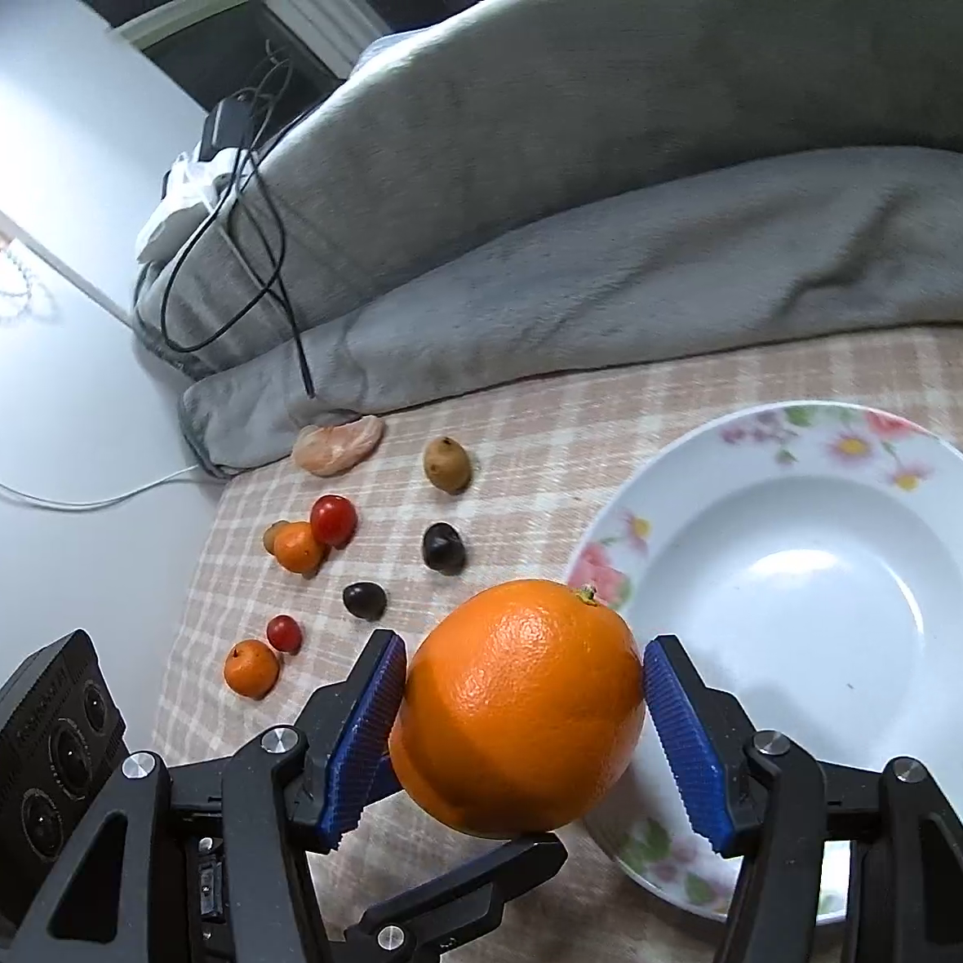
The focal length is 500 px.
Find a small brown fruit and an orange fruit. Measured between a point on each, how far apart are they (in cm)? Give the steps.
Small brown fruit: pixel (445, 454), depth ≈ 27.3 cm
Orange fruit: pixel (517, 723), depth ≈ 10.8 cm
Gap across the image ≈ 9.0 cm
Depth gap = 27.3 − 10.8 = 16.5 cm
Straight-line distance = √(gap across the image² + depth gap²) = √(9.0² + 16.5²) = 18.8 cm
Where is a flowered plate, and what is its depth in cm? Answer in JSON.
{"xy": [840, 572], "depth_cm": 15.7}
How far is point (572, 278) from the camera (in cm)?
24.2
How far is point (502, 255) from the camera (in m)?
0.255
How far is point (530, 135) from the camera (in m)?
0.200
